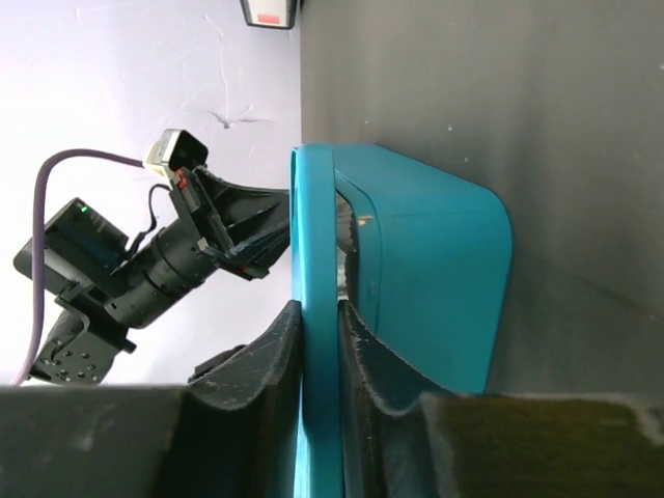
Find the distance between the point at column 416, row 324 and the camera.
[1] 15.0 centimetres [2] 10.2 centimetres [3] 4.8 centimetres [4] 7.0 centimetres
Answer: [1]
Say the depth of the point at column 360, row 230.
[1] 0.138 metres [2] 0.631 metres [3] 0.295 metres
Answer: [1]
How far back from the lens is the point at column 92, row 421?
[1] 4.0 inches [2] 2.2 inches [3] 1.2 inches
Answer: [3]
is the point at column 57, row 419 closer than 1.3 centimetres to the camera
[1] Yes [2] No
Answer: [2]
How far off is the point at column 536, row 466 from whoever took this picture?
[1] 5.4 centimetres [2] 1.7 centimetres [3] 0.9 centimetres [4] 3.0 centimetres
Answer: [4]
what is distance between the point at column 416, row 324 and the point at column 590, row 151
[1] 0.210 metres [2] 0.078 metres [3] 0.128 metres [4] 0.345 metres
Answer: [2]
